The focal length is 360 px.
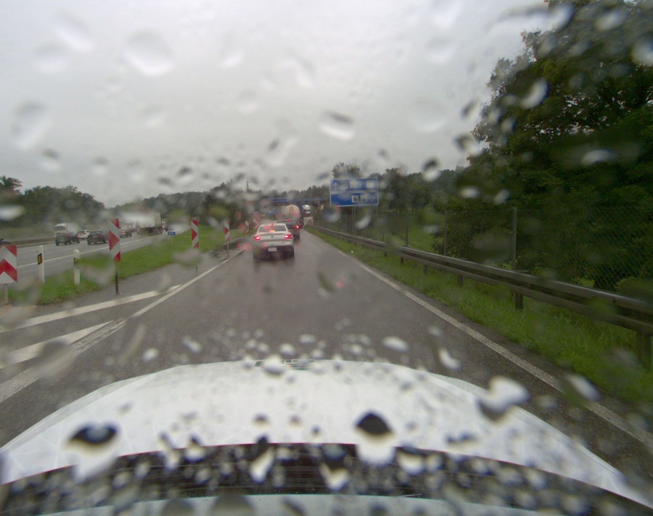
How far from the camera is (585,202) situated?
790cm

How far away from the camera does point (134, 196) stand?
26.2 ft

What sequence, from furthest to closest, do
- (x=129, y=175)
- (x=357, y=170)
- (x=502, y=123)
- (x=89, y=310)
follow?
1. (x=357, y=170)
2. (x=502, y=123)
3. (x=129, y=175)
4. (x=89, y=310)

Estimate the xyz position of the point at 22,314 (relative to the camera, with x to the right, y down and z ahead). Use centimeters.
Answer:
(-592, 109, 651)

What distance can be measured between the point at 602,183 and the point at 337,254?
9.57 m

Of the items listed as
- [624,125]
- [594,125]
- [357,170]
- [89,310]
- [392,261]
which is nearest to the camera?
[89,310]

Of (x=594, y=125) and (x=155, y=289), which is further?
(x=594, y=125)

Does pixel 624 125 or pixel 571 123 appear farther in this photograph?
pixel 571 123

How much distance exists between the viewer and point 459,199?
10172 millimetres

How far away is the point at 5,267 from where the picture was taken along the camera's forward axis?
651 centimetres

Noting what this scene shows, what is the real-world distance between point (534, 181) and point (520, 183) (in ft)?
0.98

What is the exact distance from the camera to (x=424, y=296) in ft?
25.1

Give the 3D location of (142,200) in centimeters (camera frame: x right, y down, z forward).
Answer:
(-441, -135, 812)

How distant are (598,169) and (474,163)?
2930 millimetres

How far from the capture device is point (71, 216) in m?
7.42

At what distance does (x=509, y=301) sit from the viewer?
22.5 ft

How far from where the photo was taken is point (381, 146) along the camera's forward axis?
3331 cm

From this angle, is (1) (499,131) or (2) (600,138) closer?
(2) (600,138)

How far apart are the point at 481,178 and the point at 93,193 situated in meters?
9.03

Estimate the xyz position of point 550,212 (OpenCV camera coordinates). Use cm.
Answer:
(459, -98, 826)

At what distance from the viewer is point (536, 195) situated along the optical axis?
8.67 meters

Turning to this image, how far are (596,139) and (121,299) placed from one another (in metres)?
10.1

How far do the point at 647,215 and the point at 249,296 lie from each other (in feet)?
26.2
